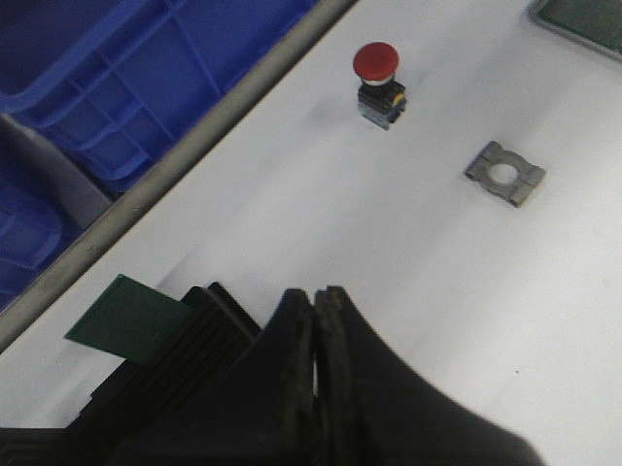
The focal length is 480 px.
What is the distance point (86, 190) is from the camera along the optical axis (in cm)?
45.9

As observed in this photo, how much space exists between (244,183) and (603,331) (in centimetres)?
32.6

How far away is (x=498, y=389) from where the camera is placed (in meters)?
0.348

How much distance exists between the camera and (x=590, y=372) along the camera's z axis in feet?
1.114

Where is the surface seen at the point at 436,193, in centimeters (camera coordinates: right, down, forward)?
(11.1, -1.6, 42.2)

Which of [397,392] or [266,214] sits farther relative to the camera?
[266,214]

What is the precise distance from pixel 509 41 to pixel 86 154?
16.09 inches

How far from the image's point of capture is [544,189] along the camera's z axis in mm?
402

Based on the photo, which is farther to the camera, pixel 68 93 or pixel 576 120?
pixel 576 120

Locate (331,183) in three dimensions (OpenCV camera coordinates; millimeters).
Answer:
(19, -26, 451)

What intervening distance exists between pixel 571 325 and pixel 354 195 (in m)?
0.201

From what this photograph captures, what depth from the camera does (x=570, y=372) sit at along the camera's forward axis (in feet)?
1.123

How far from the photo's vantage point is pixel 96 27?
1.075ft

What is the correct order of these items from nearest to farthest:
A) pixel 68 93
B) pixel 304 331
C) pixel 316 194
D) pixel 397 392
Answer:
pixel 397 392 < pixel 304 331 < pixel 68 93 < pixel 316 194

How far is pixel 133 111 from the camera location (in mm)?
399

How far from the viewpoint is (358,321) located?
103 millimetres

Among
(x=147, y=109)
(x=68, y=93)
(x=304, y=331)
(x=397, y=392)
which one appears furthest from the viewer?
(x=147, y=109)

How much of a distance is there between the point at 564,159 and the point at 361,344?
0.385 m

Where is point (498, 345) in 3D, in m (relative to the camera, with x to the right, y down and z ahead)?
(0.140, 0.100, 0.360)

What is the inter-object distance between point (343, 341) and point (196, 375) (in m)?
0.311

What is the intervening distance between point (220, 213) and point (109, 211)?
10.2 centimetres

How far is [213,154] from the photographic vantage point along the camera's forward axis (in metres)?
0.495

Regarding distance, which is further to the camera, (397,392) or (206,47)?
(206,47)
